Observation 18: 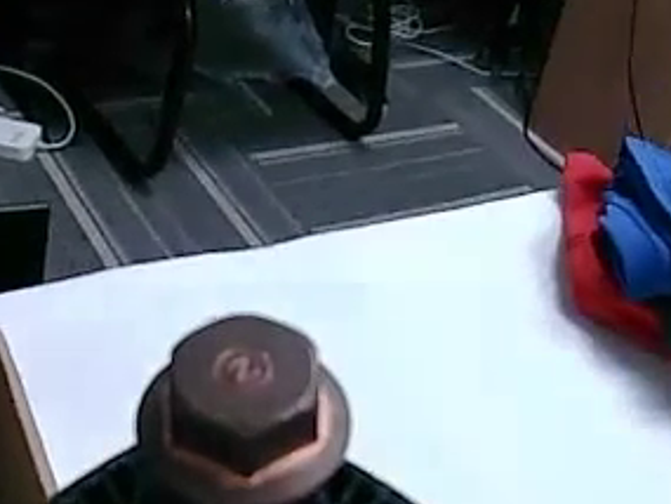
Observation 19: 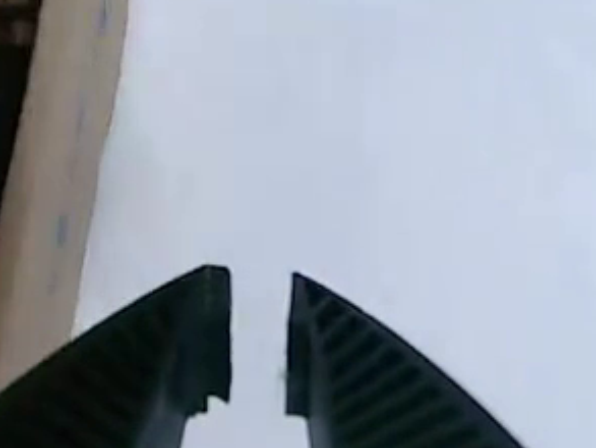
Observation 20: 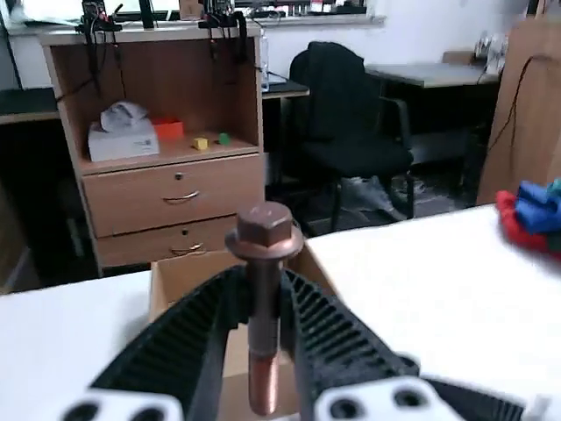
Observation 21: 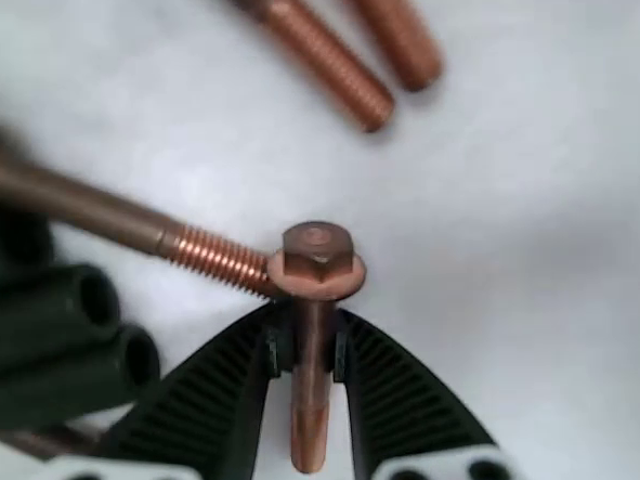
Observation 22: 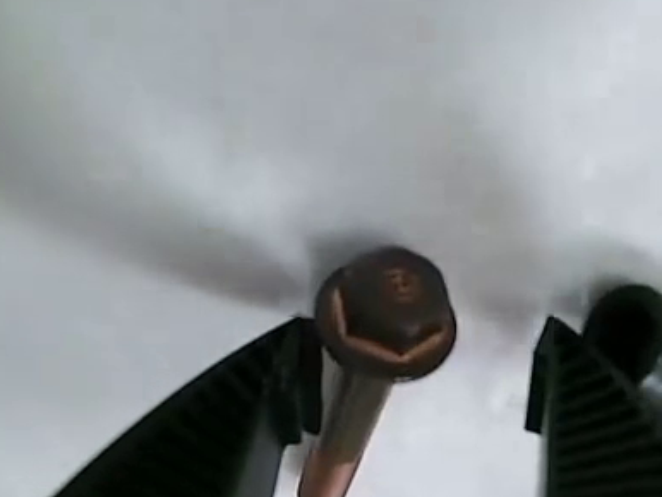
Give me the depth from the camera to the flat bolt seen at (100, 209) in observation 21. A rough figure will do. 0.1 metres or so.
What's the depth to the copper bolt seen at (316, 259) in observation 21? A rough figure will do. It's about 0.1 metres away.
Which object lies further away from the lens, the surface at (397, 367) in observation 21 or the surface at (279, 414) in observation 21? Probably the surface at (279, 414) in observation 21.
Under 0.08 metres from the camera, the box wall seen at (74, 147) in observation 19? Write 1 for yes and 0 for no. 0
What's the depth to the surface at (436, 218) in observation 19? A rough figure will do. The surface at (436, 218) in observation 19 sits about 0.2 metres away.
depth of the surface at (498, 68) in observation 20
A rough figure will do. That's 2.1 metres.
